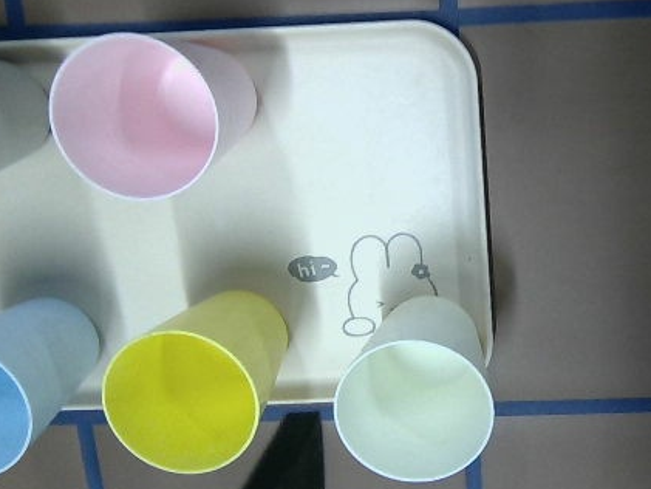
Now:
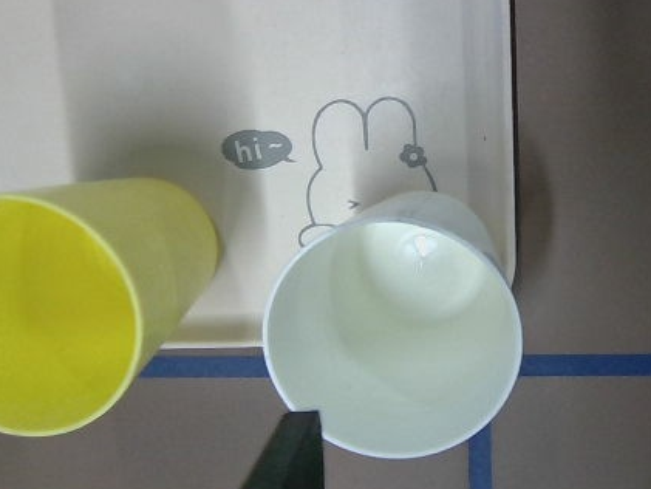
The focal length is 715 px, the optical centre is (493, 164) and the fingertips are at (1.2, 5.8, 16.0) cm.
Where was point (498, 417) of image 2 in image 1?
[483, 453]
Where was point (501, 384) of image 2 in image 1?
[483, 433]
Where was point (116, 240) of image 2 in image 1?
[237, 351]
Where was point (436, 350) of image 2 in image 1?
[442, 403]
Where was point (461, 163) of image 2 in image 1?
[453, 275]
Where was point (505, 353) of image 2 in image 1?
[484, 411]
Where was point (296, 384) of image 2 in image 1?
[353, 436]
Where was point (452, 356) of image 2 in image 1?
[452, 407]
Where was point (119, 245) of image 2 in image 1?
[239, 353]
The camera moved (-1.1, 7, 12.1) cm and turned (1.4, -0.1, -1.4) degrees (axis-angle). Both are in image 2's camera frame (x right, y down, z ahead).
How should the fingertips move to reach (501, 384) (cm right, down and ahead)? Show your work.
Match in image 1: (483, 433)
Lens distortion: small
Corrected for the turn = (483, 433) rotated by (-1.4, 0.1, 1.4) degrees = (477, 453)
Parallax in y = 453 - 384 = 69 px
Pixels from centre = 453 - 164 = 289 px
Depth = (focal length * move down - pixels from centre * move ahead) / parallax = (715 * 7 - 289 * 12.1) / 69 = (5005 - 3496.9) / 69 = 1508.1 / 69 = 21.9 cm
Right of the camera = (x - centre x) * depth / focal length = (501 - 493) * 21.9 / 715 = 0.2 cm
Down from the camera = (y - centre y) * depth / focal length = (384 - 164) * 21.9 / 715 = 6.7 cm
From the fingertips = (right, down, depth) - fingertips = (0.2, 6.7, 21.9) - (1.2, 5.8, 16.0) = (-1.0, 0.9, 5.9) cm
Between the fingers? no
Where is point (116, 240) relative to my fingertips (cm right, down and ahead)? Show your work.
Match in image 1: (237, 351)
Lens distortion: small
Corrected for the turn = (237, 351) rotated by (-1.4, 0.1, 1.4) degrees = (232, 363)
Parallax in y = 363 - 240 = 123 px
Pixels from centre = 363 - 164 = 199 px
Depth = (focal length * move down - pixels from centre * move ahead) / parallax = (715 * 7 - 199 * 12.1) / 123 = (5005 - 2407.9) / 123 = 2597.1 / 123 = 21.1 cm
Right of the camera = (x - centre x) * depth / focal length = (116 - 493) * 21.1 / 715 = -11.1 cm
Down from the camera = (y - centre y) * depth / focal length = (240 - 164) * 21.1 / 715 = 2.2 cm
From the fingertips = (right, down, depth) - fingertips = (-11.1, 2.2, 21.1) - (1.2, 5.8, 16.0) = (-12.3, -3.6, 5.1) cm
Between the fingers? no
